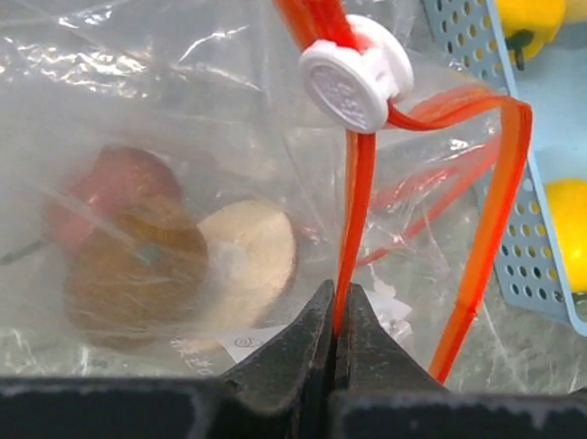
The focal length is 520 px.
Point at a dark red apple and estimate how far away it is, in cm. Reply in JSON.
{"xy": [125, 175], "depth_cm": 29.1}
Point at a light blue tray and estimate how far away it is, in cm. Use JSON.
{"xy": [583, 88], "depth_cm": 43.1}
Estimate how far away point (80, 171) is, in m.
0.288
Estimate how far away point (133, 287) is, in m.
0.294
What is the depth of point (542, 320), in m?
0.414
